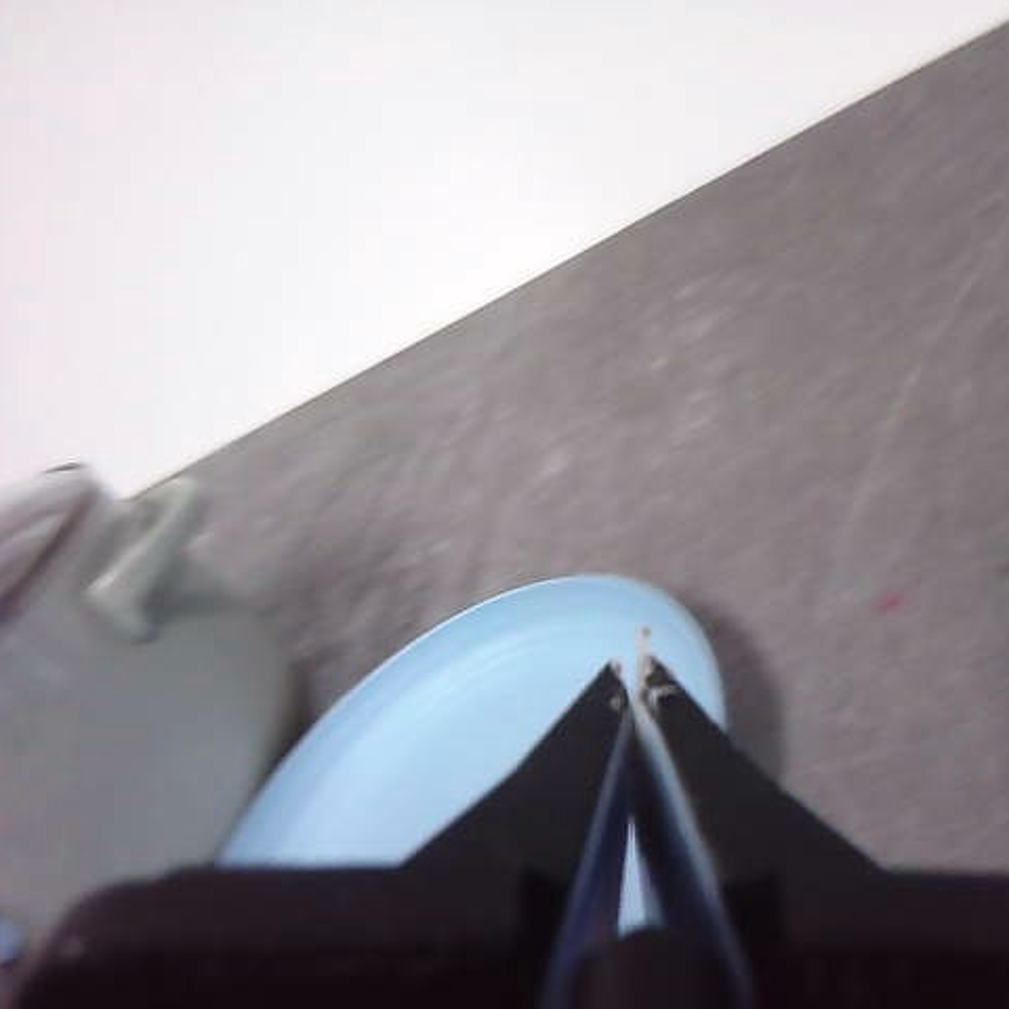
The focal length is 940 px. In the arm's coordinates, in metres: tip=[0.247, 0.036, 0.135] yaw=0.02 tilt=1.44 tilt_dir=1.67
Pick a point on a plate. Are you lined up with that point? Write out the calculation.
Plate: at (440, 726)
Where the gripper would land if lowered vertically: below the image
Offset right in the image ≈ -0.147 m
Offset up in the image ≈ 0.172 m
Image right, in the arm's axes = (cos(yaw), sin(yaw)) = (cos(0.02), sin(0.02)) = (1.000, 0.020)
Image up, in the arm's axes = (-sin(yaw), cos(yaw)) = (-0.020, 1.000)
Move = offset right × image right + offset up × image up = -0.147 × (1.000, 0.020) + 0.172 × (-0.020, 1.000) = (-0.150, 0.169) m
New position = tip + move = (0.247, 0.036) + (-0.150, 0.169) = (0.097, 0.205) m
Length of the move = √((-0.150)² + 0.169²) = 0.226 m
Lined up (within 0.02 m)? 0.226 ≥ 0.02, so no
